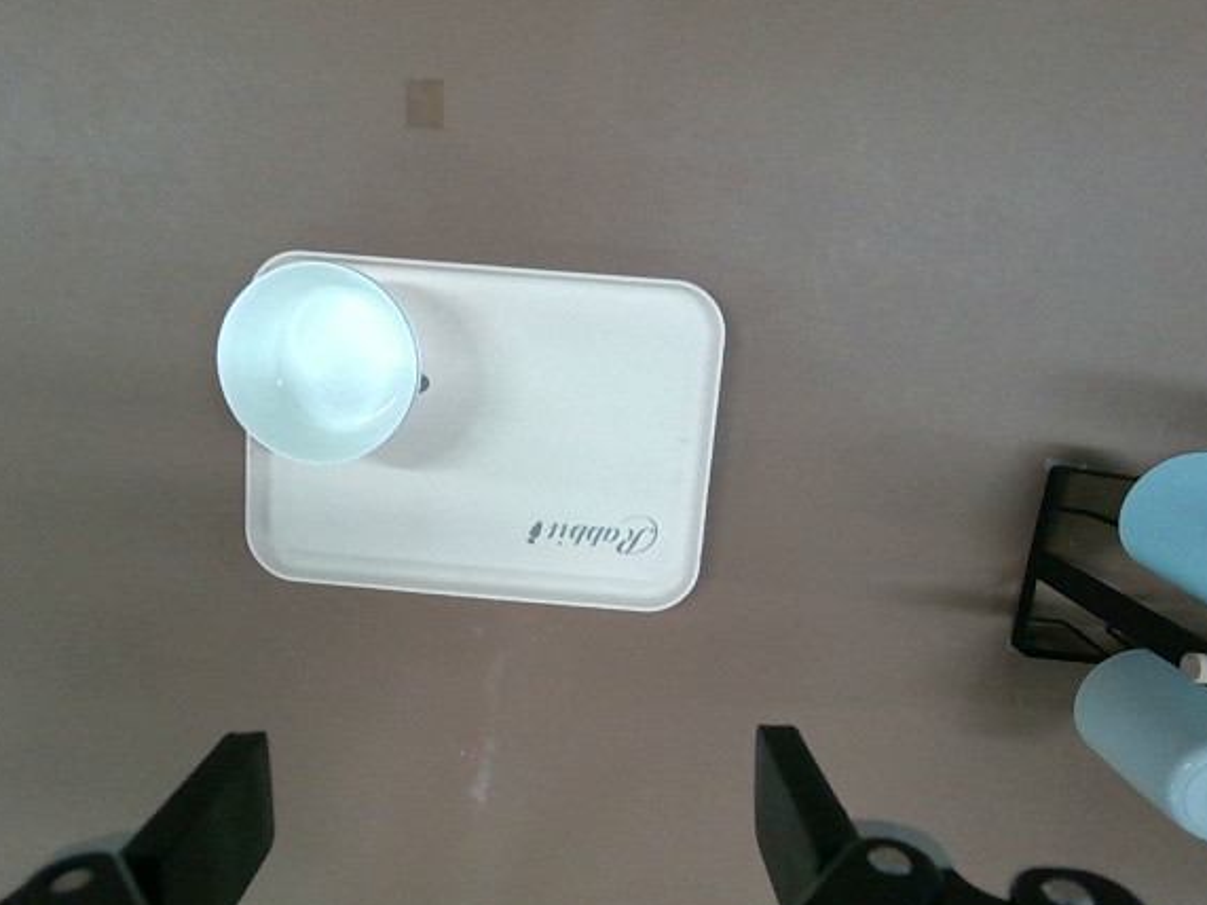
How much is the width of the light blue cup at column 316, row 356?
4.6 in

